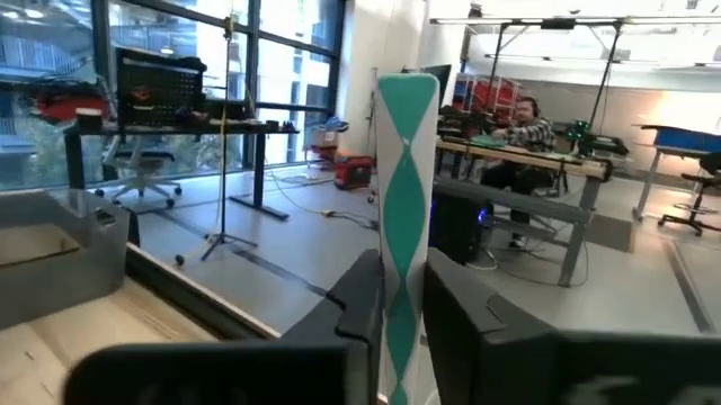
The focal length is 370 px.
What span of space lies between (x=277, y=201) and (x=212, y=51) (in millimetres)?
1761

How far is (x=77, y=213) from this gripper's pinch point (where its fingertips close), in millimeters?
519

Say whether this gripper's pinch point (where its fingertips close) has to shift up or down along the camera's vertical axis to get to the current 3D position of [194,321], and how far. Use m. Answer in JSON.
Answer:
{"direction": "down", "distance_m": 0.096}

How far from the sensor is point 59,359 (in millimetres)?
285

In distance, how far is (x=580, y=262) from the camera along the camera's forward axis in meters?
3.105

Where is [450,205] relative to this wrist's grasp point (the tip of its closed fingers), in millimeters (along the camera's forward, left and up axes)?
(2733, -628, 1)

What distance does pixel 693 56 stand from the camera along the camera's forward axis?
4.184 metres

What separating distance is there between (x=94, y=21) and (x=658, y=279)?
16.649 feet

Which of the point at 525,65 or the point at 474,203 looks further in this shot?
the point at 525,65

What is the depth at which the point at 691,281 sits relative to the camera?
2.987 meters

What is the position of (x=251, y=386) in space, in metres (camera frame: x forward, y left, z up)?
(0.036, 0.011, -0.018)

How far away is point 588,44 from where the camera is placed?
14.676 feet

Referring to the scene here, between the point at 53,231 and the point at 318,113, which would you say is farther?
the point at 318,113

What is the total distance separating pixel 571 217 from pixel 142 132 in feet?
9.118

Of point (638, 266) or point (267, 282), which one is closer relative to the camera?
point (267, 282)

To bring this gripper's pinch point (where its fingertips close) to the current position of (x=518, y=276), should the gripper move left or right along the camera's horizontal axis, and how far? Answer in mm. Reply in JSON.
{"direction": "right", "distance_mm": 1104}

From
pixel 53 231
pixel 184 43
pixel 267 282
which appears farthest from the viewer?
pixel 184 43

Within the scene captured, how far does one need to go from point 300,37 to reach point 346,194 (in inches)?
88.92

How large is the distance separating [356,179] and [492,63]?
100.45 inches

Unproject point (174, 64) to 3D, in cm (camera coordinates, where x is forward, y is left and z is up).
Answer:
(204.7, 109.4, 78.2)

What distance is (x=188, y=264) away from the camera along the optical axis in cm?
224.1

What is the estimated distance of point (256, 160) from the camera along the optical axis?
10.873ft

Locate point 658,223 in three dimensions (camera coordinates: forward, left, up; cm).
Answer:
(477.8, -383.6, -26.8)

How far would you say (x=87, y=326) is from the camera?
32.4 cm

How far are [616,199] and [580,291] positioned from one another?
3.121 m

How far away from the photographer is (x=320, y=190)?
4275mm

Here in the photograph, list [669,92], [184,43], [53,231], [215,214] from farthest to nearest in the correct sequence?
[669,92], [184,43], [215,214], [53,231]
